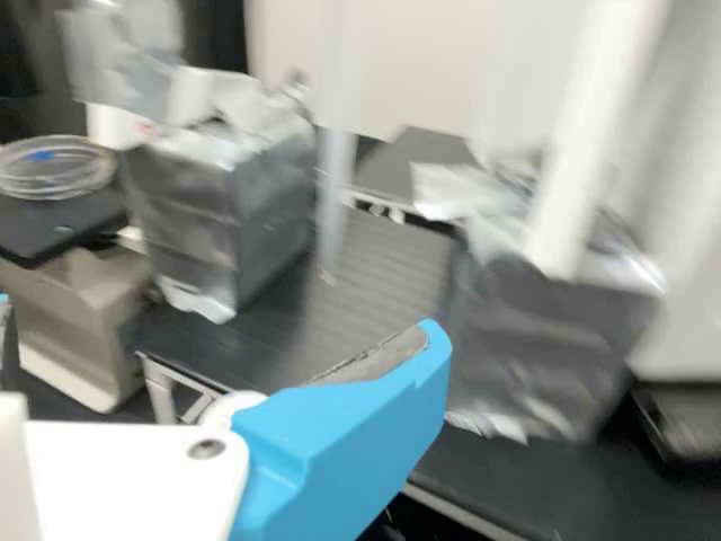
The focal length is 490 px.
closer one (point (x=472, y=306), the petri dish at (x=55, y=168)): point (x=472, y=306)
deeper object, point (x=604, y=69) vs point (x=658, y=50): point (x=658, y=50)
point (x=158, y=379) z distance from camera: 13.5 inches
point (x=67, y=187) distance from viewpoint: 16.4 inches
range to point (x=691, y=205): 9.3 inches
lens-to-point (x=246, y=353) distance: 13.3 inches
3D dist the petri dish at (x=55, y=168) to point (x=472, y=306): 15.1 inches
